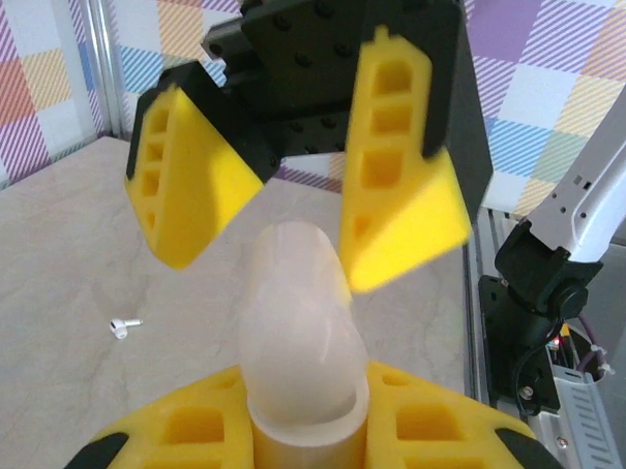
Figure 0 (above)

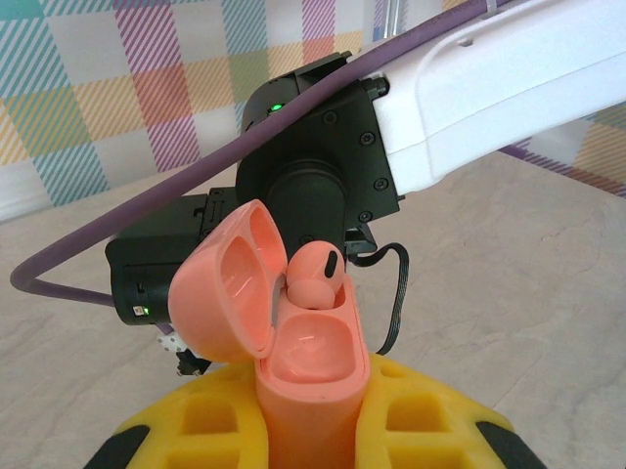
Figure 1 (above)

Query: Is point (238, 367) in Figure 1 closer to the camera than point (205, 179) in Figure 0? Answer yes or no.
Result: yes
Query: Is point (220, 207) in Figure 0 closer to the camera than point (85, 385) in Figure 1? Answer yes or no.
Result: yes
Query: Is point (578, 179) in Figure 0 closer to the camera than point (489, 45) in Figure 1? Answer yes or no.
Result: no
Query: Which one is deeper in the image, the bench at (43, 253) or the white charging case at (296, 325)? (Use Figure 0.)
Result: the bench
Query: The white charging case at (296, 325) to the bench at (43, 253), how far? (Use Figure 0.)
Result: around 0.574 m
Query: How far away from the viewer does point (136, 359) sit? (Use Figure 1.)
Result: around 0.385 m
